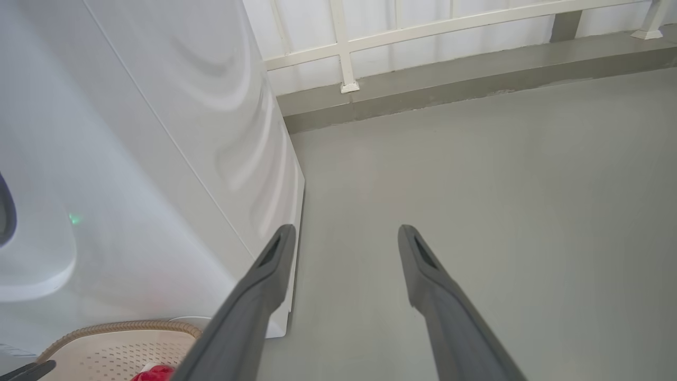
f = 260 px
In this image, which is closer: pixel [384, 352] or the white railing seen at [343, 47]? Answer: Pixel [384, 352]
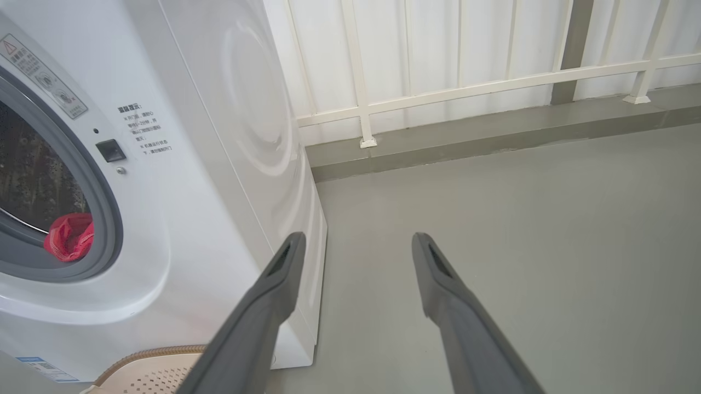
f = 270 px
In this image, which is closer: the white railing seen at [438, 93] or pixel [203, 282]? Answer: Pixel [203, 282]
